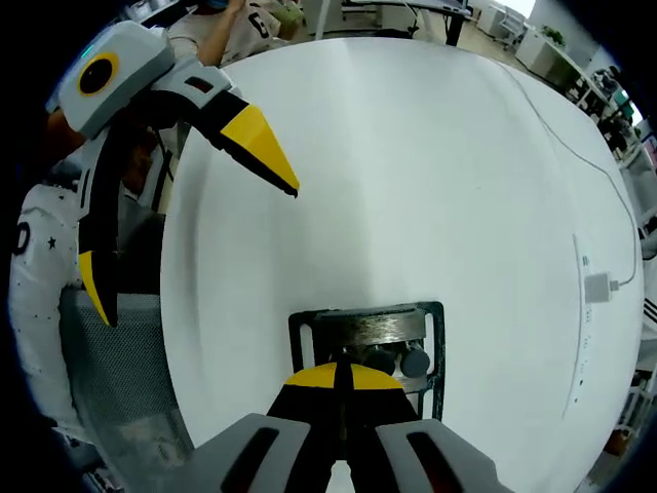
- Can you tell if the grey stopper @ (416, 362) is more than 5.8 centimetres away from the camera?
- Yes.
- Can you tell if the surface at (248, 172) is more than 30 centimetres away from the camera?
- No.
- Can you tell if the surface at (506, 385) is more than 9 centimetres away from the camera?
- Yes.
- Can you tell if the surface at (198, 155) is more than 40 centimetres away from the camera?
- No.
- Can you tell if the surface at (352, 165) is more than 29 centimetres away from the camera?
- No.
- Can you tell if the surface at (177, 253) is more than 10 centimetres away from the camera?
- Yes.
